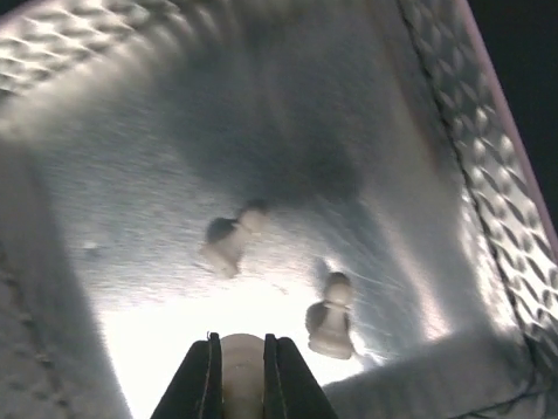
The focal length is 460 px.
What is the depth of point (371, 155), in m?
0.155
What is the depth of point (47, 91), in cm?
16.9
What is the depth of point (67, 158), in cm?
17.1
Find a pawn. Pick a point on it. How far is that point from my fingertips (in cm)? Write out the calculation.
Where the fingertips would meet: pixel (241, 363), depth ≈ 9.6 cm
Pawn: pixel (330, 337), depth ≈ 16.3 cm
Ahead = object depth − fingertip depth = 16.3 − 9.6 = 6.7 cm
Right of the fingertips ≈ 3.4 cm
Down from the fingertips ≈ 1.5 cm
Distance = √(ahead² + right² + down²) = √(6.7² + 3.4² + 1.5²) = 7.7 cm
